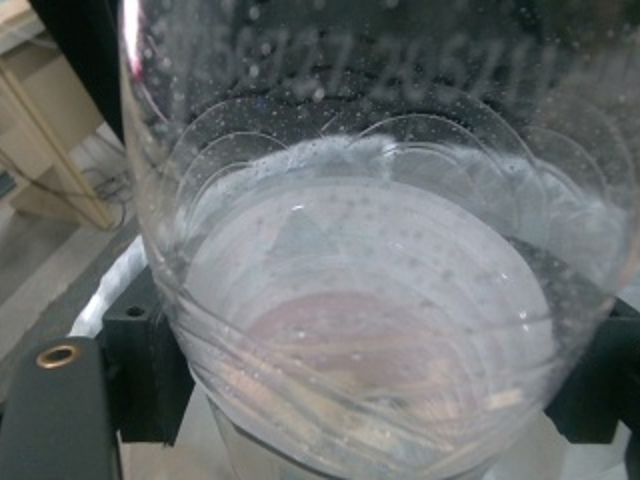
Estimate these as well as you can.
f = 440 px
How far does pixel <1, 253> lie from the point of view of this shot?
64.4 in

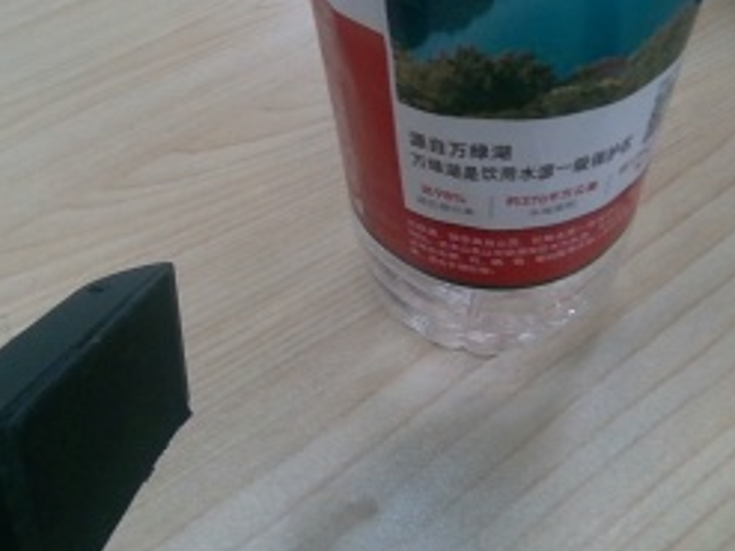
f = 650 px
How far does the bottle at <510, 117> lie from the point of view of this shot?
3.5 in

